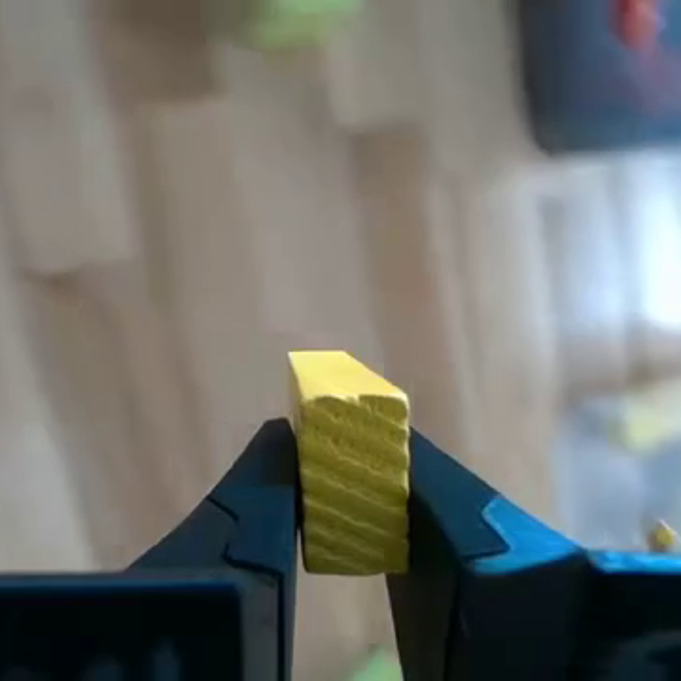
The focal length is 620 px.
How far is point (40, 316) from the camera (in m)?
0.21
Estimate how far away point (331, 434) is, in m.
0.08
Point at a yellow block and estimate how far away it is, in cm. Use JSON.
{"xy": [349, 460], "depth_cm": 7.9}
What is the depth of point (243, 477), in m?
0.08
